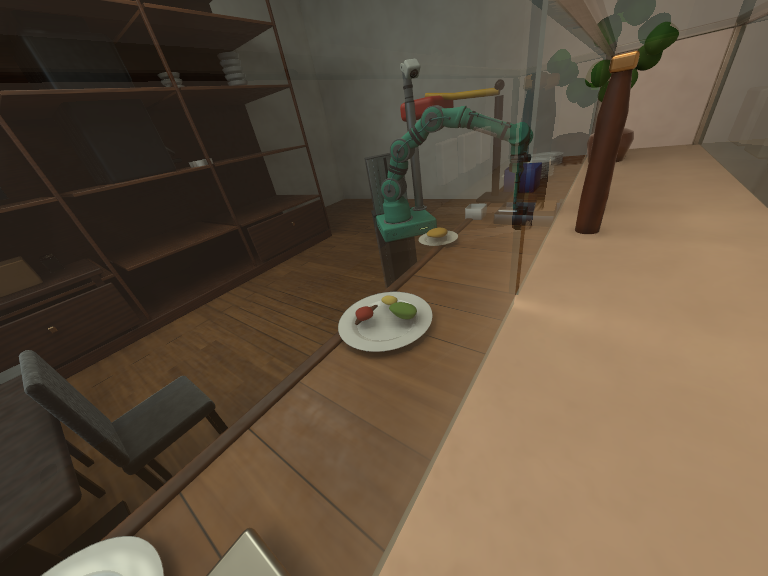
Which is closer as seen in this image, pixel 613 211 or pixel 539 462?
pixel 539 462

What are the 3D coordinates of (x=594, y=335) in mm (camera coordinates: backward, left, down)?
(-574, -439, 99)

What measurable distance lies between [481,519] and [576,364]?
331mm

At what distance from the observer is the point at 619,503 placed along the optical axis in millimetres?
341

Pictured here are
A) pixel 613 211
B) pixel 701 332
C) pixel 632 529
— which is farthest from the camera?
pixel 613 211

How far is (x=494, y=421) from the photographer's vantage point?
0.454 metres

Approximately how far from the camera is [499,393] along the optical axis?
1.626 ft

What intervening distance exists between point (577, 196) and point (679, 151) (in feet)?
3.538

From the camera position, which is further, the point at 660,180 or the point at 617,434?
the point at 660,180

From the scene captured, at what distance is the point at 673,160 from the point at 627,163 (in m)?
0.201

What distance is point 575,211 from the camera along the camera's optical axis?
116.2 centimetres

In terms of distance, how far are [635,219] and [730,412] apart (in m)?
0.842

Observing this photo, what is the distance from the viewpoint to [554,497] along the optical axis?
0.356 metres

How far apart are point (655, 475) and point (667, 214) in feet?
3.474

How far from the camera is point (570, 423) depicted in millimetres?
431

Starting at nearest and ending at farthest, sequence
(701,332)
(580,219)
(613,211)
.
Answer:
(701,332) → (580,219) → (613,211)

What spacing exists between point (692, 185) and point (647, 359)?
4.077 feet

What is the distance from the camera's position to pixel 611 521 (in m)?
0.328

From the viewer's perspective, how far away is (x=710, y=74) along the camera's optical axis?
2.964 meters

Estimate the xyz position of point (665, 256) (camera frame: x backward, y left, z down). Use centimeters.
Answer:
(-77.5, -79.2, -8.9)

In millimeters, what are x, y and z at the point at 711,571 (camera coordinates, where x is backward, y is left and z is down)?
(-284, -337, 292)

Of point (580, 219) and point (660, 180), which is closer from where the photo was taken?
point (580, 219)

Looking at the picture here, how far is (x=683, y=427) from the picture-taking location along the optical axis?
1.315ft
